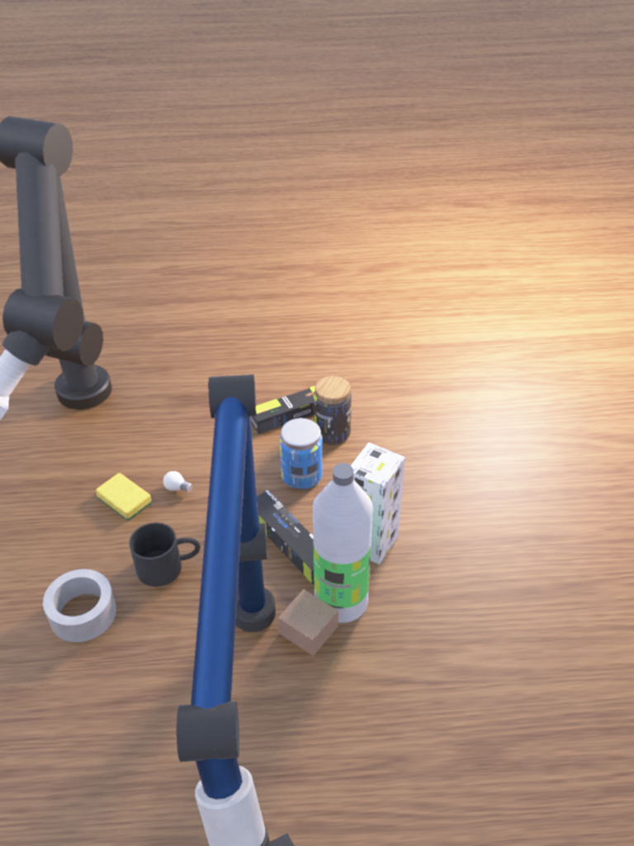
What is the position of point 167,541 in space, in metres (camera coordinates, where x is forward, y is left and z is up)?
(1.467, 0.257, -0.203)

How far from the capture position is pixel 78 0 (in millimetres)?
3619

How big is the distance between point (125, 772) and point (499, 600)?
63.9 centimetres

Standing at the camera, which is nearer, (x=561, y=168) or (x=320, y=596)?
(x=320, y=596)

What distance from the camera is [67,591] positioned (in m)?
1.402

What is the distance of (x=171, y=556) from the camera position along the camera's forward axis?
55.35 inches

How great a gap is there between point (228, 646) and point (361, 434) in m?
0.826

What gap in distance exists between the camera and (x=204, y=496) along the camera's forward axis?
1581 millimetres

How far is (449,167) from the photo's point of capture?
8.210 feet

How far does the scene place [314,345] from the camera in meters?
1.903

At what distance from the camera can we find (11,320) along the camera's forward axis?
1361mm

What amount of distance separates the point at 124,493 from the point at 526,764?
81.6cm

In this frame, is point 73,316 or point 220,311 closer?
point 73,316

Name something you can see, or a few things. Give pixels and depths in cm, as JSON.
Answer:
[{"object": "box", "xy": [283, 411], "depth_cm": 169.5}]

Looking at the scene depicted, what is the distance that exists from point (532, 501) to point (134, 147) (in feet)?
5.679

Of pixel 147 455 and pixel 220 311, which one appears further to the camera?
pixel 220 311

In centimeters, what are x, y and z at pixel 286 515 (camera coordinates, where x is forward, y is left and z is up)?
(149.7, 5.4, -16.1)

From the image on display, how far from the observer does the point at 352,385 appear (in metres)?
1.804
